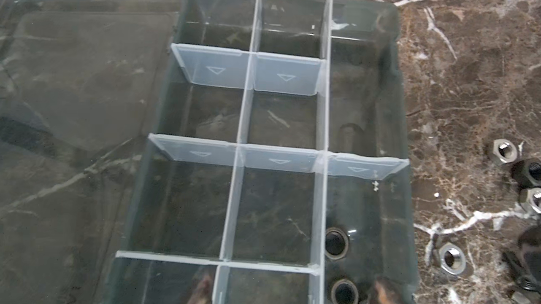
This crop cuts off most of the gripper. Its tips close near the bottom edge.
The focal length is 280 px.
Q: Estimate how far from the lens the black nut at (530, 172) is. Answer in centimeters. Leave out the unit.
A: 26.3
Q: Please tell me the depth of the silver nut at (533, 198) as seen from the camera. Answer in centimeters. Leave out the unit.
A: 25.7
Q: What is the lateral distance, with direction, from the gripper tips to the black nut at (530, 172) in centimeters? Leave out the unit. Count right as positive.
A: +22.4
Q: Measure the sideways offset of the silver nut at (533, 198) from the jaws. Answer in centimeters. Leave out the unit. Count right as positive.
A: +22.1
